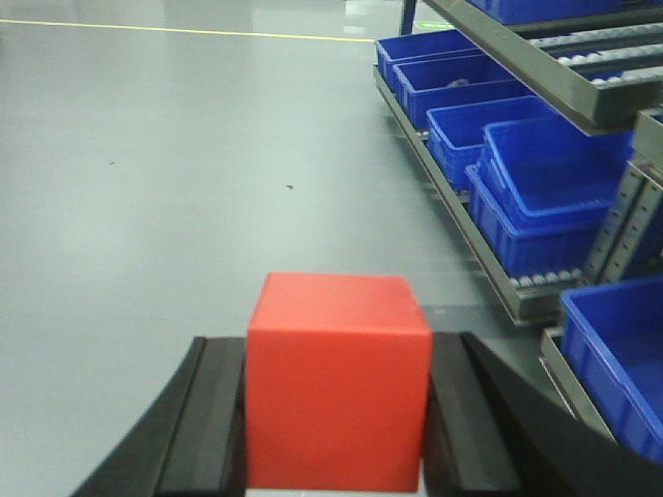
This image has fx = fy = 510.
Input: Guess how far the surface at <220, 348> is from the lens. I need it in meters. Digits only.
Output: 0.11
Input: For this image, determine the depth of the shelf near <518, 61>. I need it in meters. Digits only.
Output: 1.23
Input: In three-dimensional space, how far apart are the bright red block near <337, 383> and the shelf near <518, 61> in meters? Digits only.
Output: 1.29
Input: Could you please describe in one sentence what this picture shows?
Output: A black gripper holds a bright red block above a smooth grey floor, with blue plastic bins on metal roller racks along the right side.
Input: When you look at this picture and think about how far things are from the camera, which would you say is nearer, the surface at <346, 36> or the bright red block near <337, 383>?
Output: bright red block near <337, 383>
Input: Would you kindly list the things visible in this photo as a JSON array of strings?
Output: ["red block", "black gripper jaws", "grey floor", "blue plastic bins", "metal racks", "rollers", "yellow floor line"]
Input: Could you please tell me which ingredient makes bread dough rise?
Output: Usually yeast.
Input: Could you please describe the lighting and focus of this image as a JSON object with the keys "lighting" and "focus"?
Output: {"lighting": "bright and fairly even, with soft reflections on the floor", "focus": "slightly soft overall, but the main objects are easy to make out"}
